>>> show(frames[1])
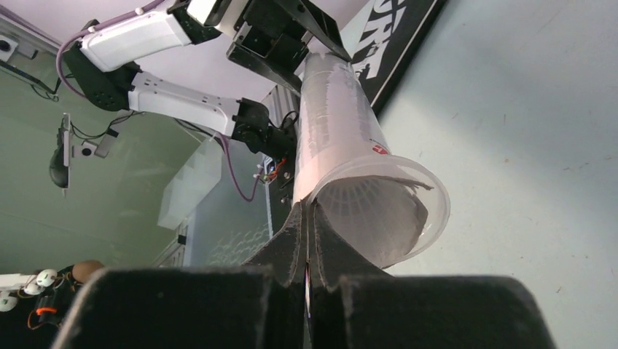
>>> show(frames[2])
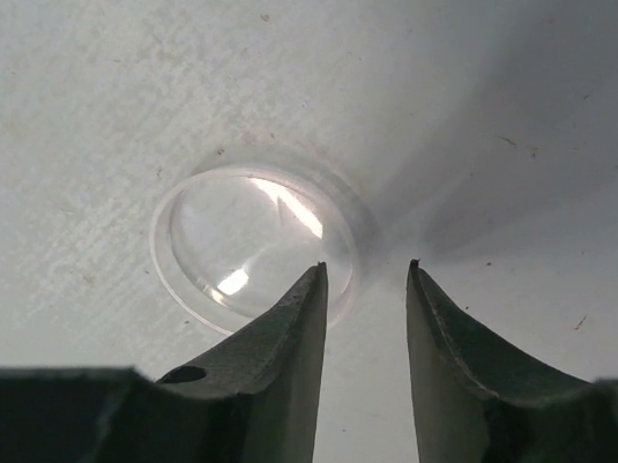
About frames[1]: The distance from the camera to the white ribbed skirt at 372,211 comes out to 0.176 metres.
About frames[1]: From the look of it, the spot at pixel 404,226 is 0.169 metres from the camera.
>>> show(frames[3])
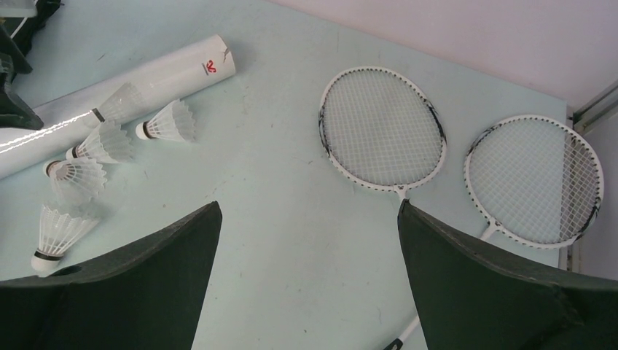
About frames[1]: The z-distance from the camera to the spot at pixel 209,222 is 0.877 metres.
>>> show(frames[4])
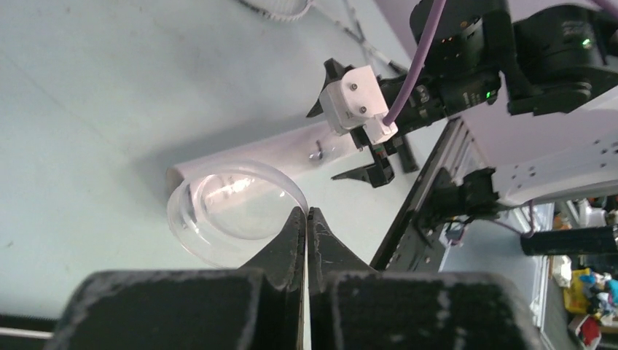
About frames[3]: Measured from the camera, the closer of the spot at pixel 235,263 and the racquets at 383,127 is the spot at pixel 235,263.
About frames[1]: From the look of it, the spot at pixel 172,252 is 0.955 metres from the camera.
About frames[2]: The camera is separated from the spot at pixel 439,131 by 0.131 metres.
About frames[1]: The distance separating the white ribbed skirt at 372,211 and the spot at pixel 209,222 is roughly 0.779 metres.
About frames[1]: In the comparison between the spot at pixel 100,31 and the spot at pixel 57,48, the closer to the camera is the spot at pixel 100,31.
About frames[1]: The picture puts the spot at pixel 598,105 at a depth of 0.316 metres.
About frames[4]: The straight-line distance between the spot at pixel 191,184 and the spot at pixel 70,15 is 0.325 metres.
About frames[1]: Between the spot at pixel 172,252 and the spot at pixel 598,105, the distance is 1.007 metres.
